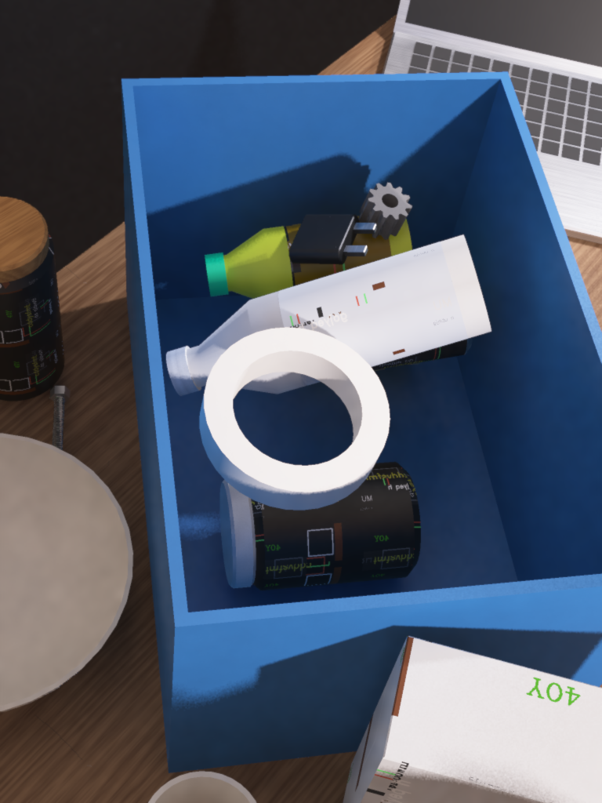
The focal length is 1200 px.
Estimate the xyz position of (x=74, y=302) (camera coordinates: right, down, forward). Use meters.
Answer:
(-0.178, -0.078, 0.942)

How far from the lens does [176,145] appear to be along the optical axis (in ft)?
2.68

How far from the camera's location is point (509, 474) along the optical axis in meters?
0.84

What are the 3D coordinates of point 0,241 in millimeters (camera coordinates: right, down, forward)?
(-194, -104, 776)

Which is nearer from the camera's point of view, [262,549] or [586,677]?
[586,677]

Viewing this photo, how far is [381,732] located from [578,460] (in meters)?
0.22

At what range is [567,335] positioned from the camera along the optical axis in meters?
0.72

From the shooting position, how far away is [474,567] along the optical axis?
84.3cm

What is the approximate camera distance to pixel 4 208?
0.79 m

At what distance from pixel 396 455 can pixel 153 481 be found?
0.25m

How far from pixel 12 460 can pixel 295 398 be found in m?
0.22

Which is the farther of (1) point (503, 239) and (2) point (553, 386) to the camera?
(1) point (503, 239)

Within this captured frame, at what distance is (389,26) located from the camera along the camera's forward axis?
1.18 meters

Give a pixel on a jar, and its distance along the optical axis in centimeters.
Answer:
(324,535), 76.5 centimeters

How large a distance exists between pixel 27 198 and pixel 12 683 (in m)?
0.64

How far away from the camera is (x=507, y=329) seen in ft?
2.72

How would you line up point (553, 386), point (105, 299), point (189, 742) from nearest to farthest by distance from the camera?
1. point (189, 742)
2. point (553, 386)
3. point (105, 299)

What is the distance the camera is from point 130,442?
2.871 feet
